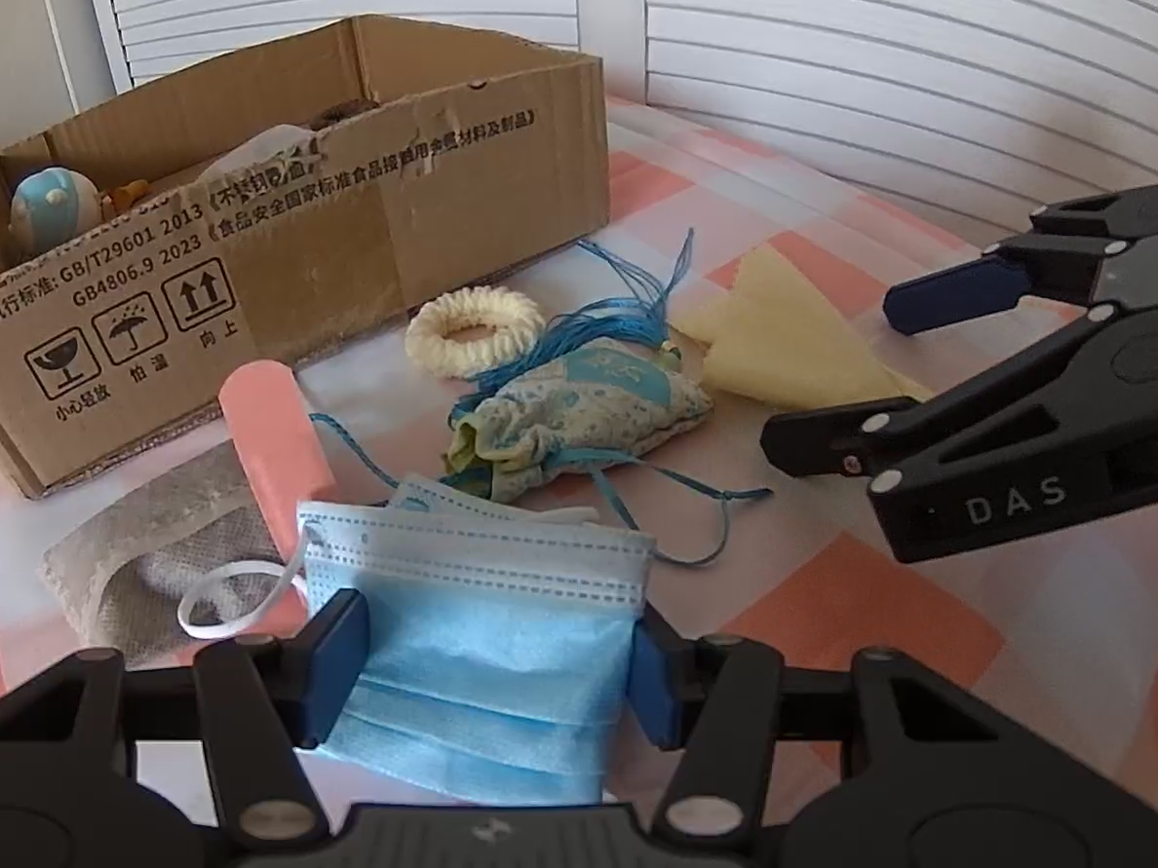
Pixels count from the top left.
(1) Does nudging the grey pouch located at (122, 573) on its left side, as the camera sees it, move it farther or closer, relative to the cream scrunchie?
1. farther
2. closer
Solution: 2. closer
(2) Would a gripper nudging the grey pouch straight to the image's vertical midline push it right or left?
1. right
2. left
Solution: 1. right
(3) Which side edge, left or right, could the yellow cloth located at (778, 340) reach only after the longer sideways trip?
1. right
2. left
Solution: 2. left
